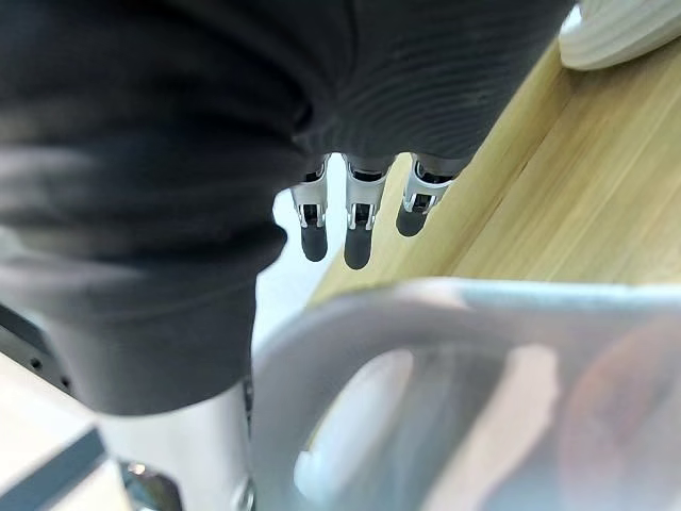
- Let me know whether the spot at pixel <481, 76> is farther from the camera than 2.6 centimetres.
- Yes.
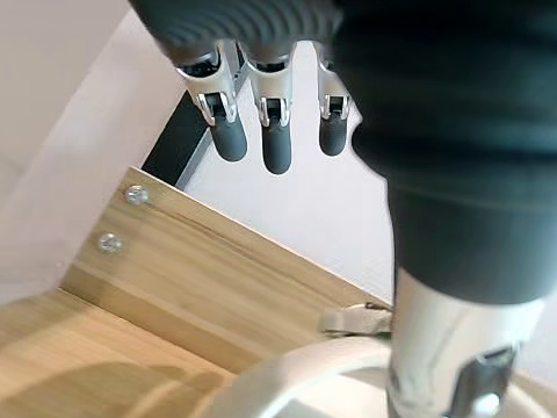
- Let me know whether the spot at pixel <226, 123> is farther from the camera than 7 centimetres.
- Yes.
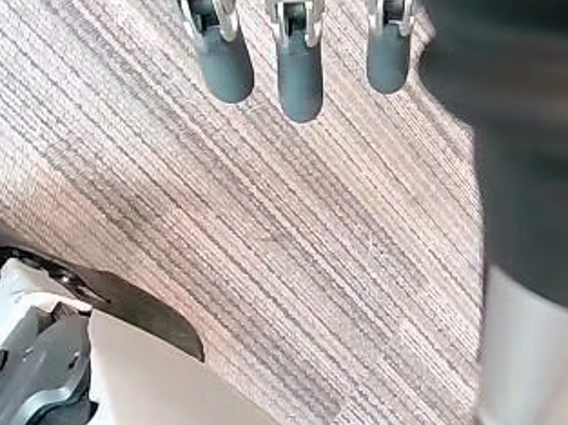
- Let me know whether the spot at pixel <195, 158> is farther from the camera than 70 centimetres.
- No.
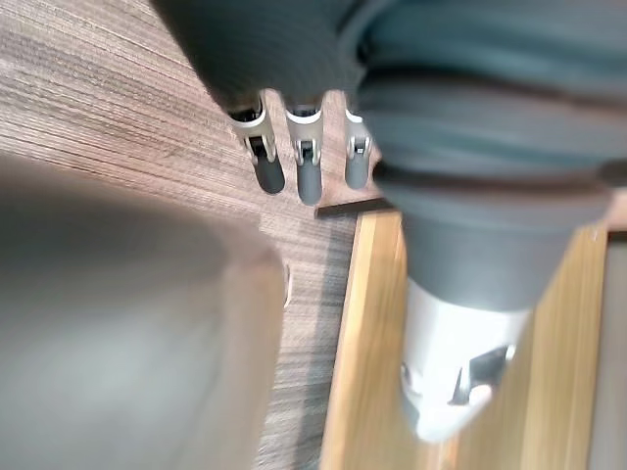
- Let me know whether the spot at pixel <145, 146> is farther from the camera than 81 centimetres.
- No.
